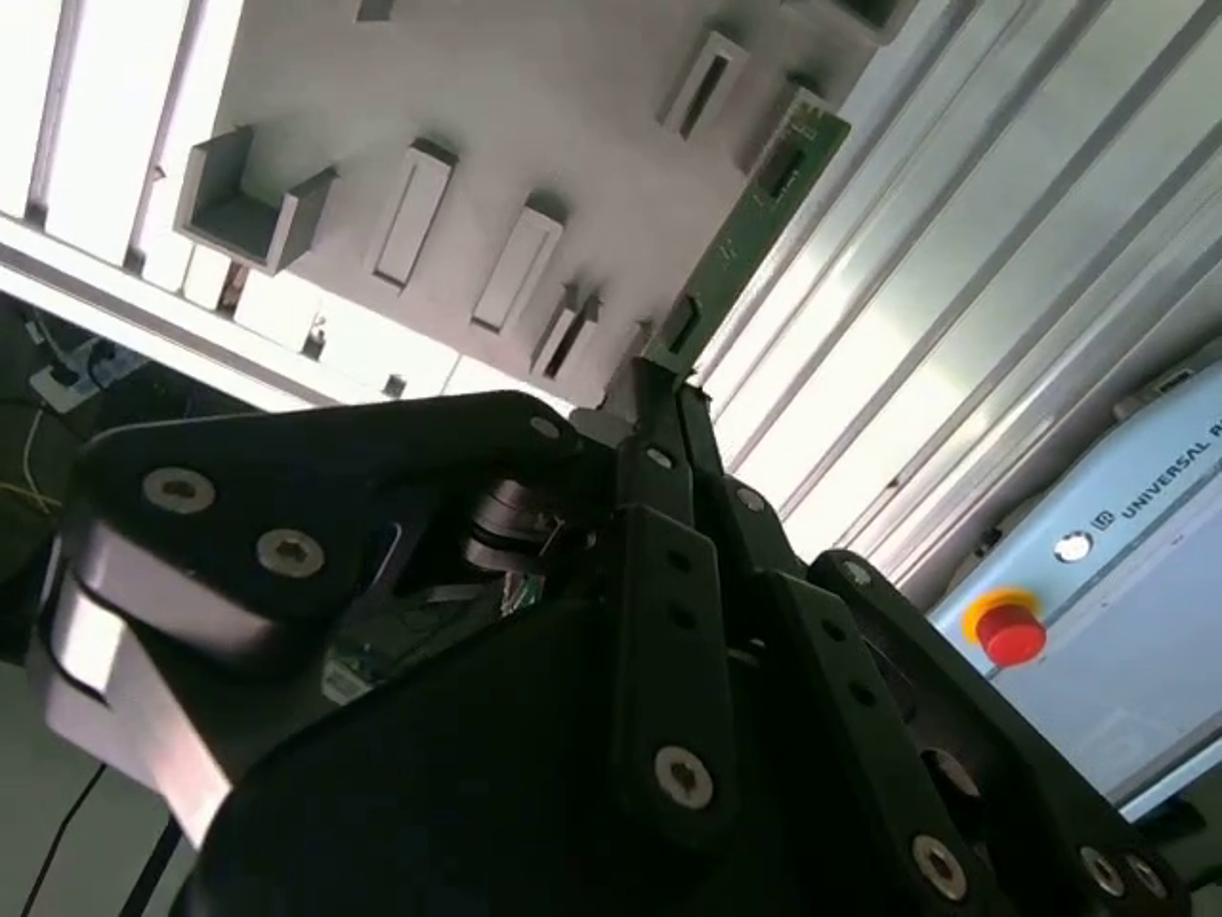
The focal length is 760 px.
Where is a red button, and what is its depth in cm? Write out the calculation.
Location: (1012, 635)
Edges: (998, 606), (1026, 662)
Size in the image = √((1026 − 998)² + (662 − 606)²) = 63 px
Actual size ≈ 3.1 cm
Distance = focal length × actual size ÷ size in the image = 760 × 3.1 ÷ 63 = 37.4 cm
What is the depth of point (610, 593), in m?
0.087
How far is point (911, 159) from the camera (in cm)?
30.5
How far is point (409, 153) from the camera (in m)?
0.282
